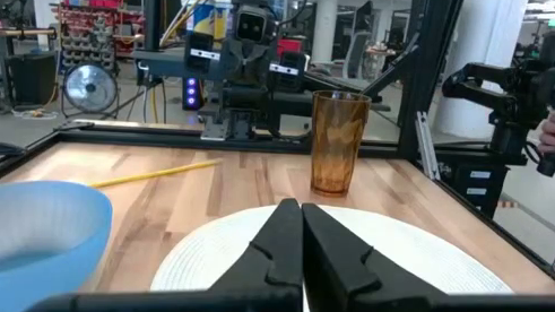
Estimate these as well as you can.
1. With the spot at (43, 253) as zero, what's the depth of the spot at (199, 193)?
12.8 cm
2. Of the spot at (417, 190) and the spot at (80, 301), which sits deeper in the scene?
the spot at (417, 190)
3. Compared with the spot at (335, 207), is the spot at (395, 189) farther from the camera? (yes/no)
yes
